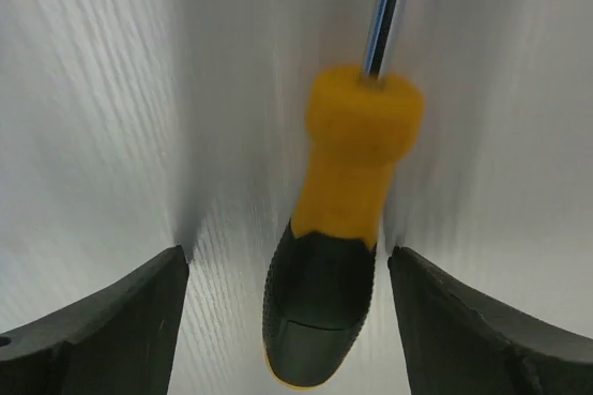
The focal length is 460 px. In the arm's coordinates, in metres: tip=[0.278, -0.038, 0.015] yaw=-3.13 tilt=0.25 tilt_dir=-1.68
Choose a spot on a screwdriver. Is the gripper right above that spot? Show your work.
Screwdriver: at (366, 104)
Going straight down, the gripper lands at: (288, 257)
Error right in the picture ≈ 0.019 m
Error up in the picture ≈ 0.058 m
Picture right, in the arm's axes = (cos(yaw), sin(yaw)) = (cos(-3.13), sin(-3.13)) = (-1.000, -0.012)
Picture up, in the arm's axes = (-sin(yaw), cos(yaw)) = (0.012, -1.000)
Move = error right × picture right + error up × picture up = 0.019 × (-1.000, -0.012) + 0.058 × (0.012, -1.000) = (-0.018, -0.058) m
Target = tip + move = (0.278, -0.038) + (-0.018, -0.058) = (0.260, -0.096) m
Length of the move = √((-0.018)² + (-0.058)²) = 0.061 m
Lined up (within 0.02 m)? 0.061 ≥ 0.02, so no
